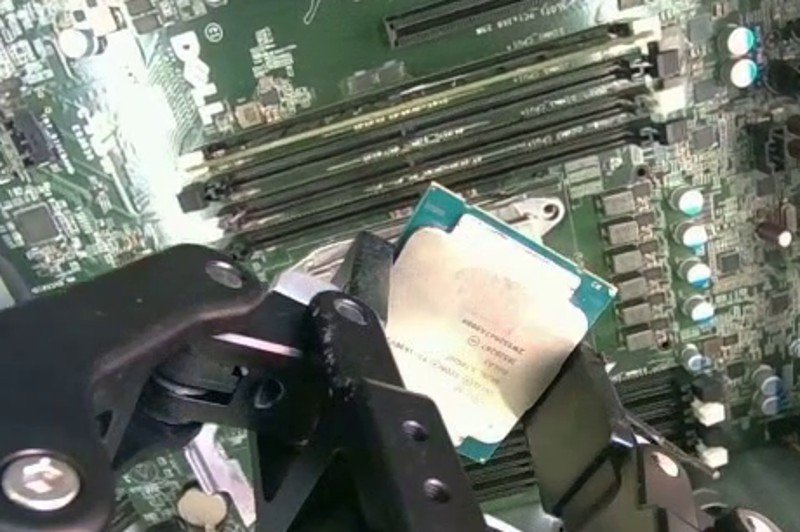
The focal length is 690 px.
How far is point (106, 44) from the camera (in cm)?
21.1
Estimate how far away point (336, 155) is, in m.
0.23
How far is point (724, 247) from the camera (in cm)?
24.6
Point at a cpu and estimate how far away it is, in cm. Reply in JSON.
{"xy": [491, 322], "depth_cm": 14.3}
